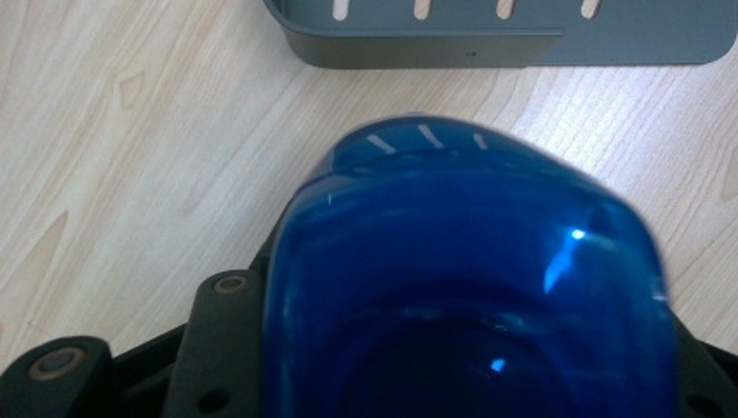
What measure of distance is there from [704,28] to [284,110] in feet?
0.684

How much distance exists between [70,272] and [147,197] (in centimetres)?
5.9

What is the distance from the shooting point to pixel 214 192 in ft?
0.641

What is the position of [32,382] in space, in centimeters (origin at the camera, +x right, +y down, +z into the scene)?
(-4.7, 2.4, 5.2)

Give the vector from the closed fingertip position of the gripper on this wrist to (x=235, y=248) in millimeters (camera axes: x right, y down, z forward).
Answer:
(-79, 13, 83)

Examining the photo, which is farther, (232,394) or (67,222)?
(67,222)

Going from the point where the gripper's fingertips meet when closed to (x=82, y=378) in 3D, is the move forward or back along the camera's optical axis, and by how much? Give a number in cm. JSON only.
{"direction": "back", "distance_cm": 6.1}

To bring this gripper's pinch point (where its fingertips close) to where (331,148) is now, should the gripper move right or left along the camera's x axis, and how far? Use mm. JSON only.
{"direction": "left", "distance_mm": 28}

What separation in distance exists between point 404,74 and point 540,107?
0.229 ft

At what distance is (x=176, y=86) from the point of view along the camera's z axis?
19.3 centimetres

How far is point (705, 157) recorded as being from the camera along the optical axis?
187mm

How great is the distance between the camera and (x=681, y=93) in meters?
0.185

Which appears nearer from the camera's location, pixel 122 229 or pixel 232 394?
pixel 232 394

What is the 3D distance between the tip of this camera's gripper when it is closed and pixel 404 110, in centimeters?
9.6

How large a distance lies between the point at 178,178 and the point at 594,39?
22.1cm

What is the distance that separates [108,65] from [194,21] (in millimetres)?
50

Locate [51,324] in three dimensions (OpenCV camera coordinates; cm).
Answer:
(-17.1, 6.2, 20.2)

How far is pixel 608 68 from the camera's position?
18.6 cm

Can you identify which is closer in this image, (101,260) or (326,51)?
(326,51)

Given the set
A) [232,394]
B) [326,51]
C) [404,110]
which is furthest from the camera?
[404,110]

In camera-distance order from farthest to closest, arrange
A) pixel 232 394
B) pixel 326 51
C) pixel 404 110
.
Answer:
1. pixel 404 110
2. pixel 326 51
3. pixel 232 394

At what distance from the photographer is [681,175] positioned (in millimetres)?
188

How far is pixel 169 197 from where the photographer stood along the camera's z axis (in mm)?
196

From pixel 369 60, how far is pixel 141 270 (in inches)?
6.30

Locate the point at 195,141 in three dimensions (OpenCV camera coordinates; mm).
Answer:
(-89, -35, 194)

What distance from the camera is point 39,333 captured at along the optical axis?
0.202 meters

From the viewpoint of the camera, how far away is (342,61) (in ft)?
0.592
